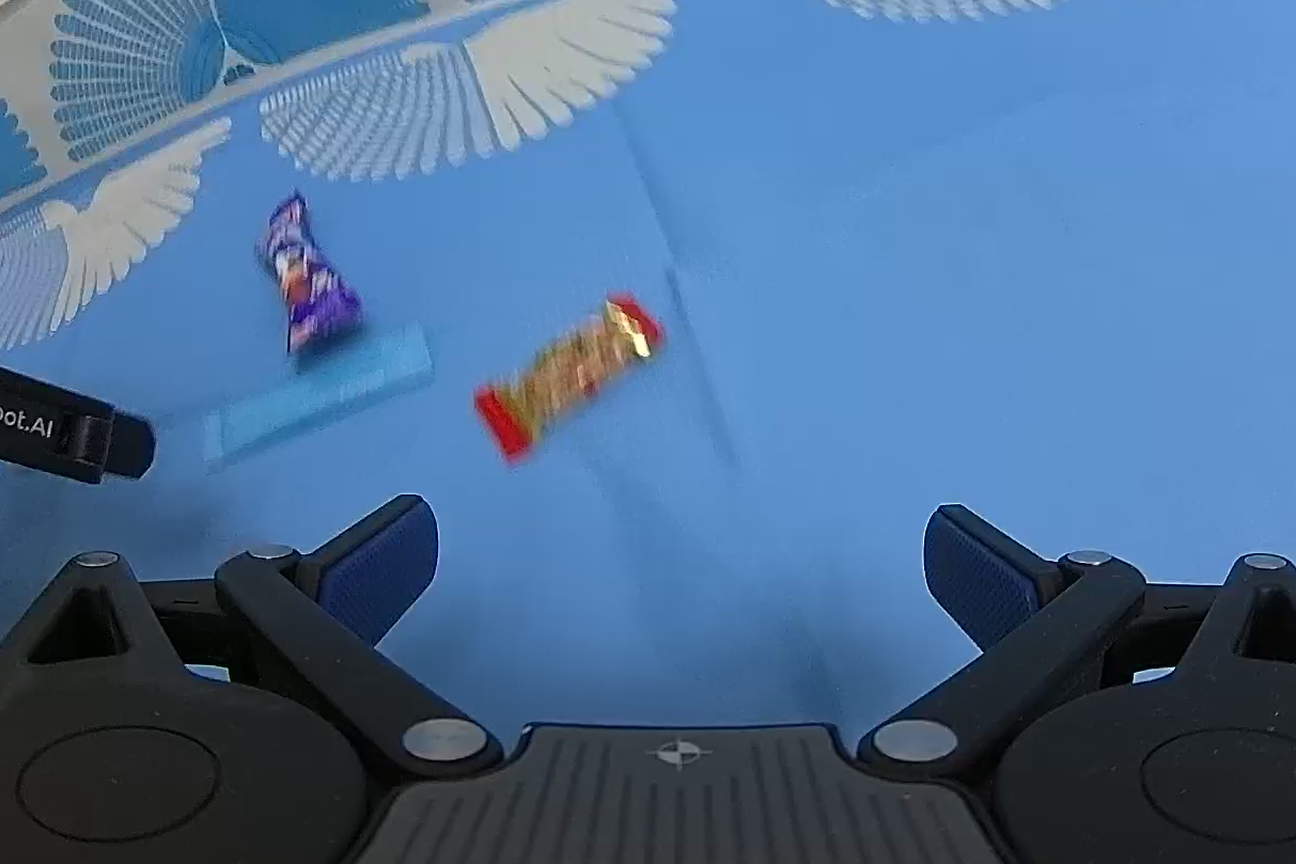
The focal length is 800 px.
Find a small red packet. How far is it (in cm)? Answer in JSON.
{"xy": [567, 373], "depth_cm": 28.4}
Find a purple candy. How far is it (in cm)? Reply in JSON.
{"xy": [324, 305], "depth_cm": 29.6}
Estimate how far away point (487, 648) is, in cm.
22.1
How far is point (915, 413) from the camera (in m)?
0.25
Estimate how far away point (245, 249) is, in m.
0.37
